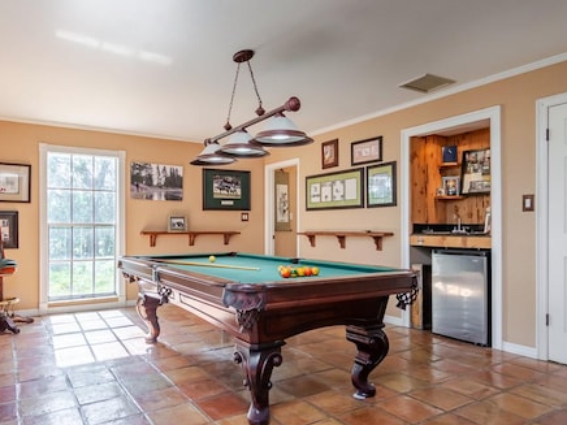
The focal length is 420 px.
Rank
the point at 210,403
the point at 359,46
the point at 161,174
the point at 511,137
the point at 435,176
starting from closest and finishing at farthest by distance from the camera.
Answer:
the point at 210,403, the point at 359,46, the point at 511,137, the point at 435,176, the point at 161,174

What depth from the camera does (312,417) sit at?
2465 millimetres

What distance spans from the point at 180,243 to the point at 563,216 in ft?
15.1

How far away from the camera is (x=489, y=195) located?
4512 millimetres

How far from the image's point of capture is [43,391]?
271 cm

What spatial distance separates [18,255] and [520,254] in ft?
17.7

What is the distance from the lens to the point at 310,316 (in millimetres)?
2482

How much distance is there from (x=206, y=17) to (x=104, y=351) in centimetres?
284

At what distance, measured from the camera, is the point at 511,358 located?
3.69 m

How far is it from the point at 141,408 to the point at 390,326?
120 inches

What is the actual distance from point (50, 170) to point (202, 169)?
2.11 m

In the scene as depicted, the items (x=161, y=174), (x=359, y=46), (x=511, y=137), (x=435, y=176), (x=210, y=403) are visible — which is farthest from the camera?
(x=161, y=174)

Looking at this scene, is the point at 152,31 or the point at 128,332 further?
the point at 128,332

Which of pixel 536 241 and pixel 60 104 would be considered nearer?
pixel 536 241

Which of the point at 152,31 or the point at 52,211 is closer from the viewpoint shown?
the point at 152,31

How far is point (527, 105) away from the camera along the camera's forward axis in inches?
147

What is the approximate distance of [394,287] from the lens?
2668 millimetres

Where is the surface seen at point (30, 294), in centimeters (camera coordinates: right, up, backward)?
(-312, -101, -501)

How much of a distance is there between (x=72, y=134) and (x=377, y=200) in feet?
13.0

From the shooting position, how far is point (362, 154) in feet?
17.3

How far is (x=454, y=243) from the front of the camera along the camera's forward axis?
4267mm

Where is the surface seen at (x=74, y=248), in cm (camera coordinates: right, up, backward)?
(-273, -47, -534)

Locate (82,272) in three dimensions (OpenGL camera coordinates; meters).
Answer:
(-2.65, -0.79, -5.39)
